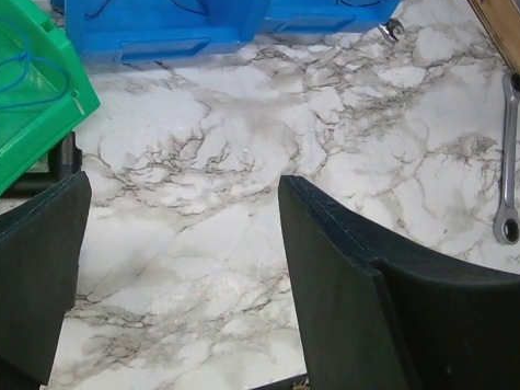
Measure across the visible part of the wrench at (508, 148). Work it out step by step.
Actual span ≈ 22.9 cm
Edges: (505, 243), (511, 70)
Apparent span = √((511 − 505)² + (243 − 70)²) = 173 px
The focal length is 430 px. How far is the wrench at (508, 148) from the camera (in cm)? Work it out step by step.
Depth = focal length × actual span ÷ apparent span = 430 × 22.9 ÷ 173 = 56.9 cm
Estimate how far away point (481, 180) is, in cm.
52.8
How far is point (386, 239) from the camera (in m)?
0.088
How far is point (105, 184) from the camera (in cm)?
34.9
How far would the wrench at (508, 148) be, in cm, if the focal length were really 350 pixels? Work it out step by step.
Depth = focal length × actual span ÷ apparent span = 350 × 22.9 ÷ 173 = 46.3 cm
